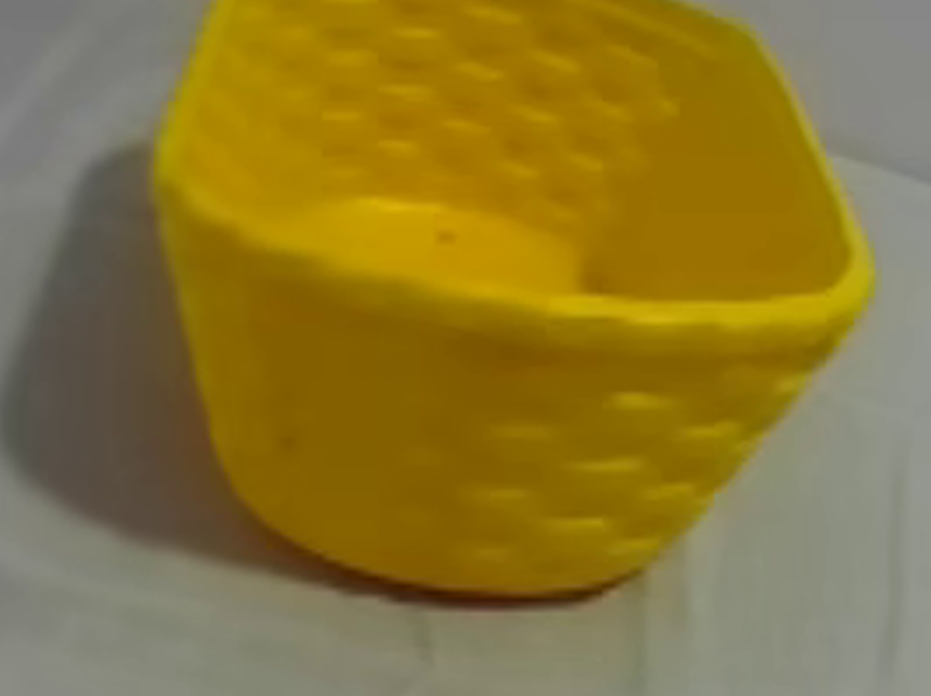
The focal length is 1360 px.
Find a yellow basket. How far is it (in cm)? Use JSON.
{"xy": [516, 246], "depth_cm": 51.8}
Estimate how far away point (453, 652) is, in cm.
37.6
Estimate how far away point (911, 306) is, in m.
0.593
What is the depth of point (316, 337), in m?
0.310
